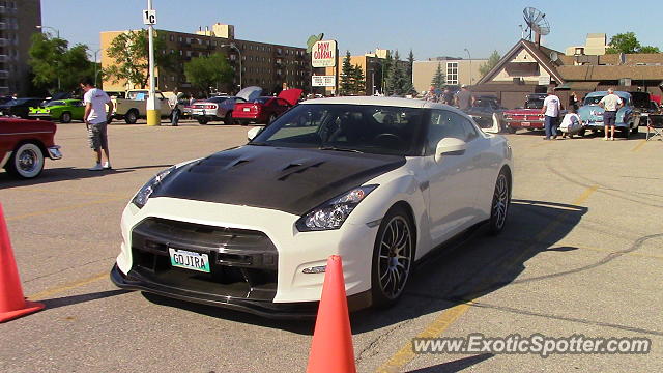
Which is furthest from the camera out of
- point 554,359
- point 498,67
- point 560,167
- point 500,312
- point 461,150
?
point 498,67

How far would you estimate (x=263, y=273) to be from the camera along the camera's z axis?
147 inches

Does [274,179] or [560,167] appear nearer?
[274,179]

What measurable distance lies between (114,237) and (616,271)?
4.92 metres

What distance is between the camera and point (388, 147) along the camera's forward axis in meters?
5.05

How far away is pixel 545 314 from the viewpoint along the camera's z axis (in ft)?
13.9

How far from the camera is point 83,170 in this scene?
40.3ft

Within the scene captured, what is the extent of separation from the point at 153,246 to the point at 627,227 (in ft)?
18.9

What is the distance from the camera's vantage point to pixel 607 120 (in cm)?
2169

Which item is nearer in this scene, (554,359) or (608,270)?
(554,359)

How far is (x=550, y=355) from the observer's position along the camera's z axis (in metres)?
3.62

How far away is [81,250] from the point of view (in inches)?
229

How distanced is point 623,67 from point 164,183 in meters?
58.2

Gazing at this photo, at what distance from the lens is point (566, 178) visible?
11.5m

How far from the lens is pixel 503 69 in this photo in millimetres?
56562

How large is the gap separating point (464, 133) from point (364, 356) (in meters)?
3.16

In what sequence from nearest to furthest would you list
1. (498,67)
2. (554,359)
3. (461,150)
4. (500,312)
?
(554,359)
(500,312)
(461,150)
(498,67)

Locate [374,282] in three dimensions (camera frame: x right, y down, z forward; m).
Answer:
(0.28, 0.63, 3.96)

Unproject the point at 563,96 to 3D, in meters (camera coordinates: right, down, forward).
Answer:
(18.37, -7.11, 47.94)

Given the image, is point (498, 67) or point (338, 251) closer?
point (338, 251)

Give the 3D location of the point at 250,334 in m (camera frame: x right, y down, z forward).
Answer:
(-0.51, 0.93, 3.80)

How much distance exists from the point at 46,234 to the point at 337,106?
11.3ft

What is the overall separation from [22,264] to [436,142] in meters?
3.80
